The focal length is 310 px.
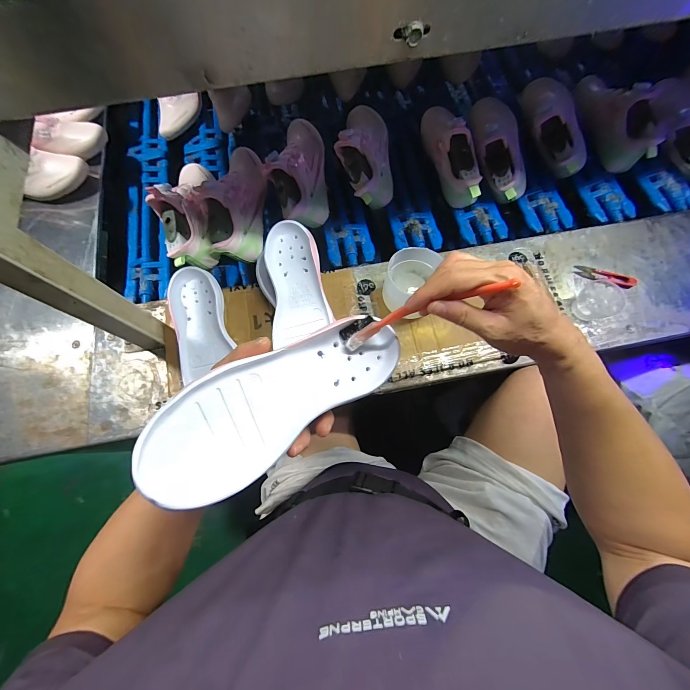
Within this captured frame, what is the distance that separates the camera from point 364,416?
4.453 feet

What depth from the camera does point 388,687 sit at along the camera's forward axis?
15.3 centimetres

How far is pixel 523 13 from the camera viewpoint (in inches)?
11.26

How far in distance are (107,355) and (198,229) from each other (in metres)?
0.268

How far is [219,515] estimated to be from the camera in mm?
1048

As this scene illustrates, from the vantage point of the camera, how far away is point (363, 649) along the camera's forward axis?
0.173m

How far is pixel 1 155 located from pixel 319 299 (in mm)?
367

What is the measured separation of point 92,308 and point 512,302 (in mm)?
477

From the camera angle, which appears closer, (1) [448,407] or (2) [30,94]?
(2) [30,94]

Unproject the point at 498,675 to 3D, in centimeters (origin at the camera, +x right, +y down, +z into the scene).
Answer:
(8.2, 17.6, 16.4)

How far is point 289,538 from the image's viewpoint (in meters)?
0.289

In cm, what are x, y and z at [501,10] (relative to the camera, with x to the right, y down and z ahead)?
(14.2, -30.4, 28.0)

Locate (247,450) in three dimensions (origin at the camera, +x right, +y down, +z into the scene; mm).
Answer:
(-85, 91, 267)

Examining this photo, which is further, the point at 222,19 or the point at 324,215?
the point at 324,215

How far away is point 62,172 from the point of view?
58.4 cm

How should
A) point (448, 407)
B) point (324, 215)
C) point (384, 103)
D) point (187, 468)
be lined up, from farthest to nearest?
point (448, 407) > point (384, 103) > point (324, 215) > point (187, 468)

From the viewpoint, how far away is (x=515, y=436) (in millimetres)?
492

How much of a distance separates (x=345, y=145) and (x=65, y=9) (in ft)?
1.470

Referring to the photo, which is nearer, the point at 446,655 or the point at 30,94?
the point at 446,655

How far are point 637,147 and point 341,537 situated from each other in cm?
88.6

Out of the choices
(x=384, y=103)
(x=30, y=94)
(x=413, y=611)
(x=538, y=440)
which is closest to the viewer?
(x=413, y=611)

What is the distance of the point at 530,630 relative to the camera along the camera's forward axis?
0.630ft

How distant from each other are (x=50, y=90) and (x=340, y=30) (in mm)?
264
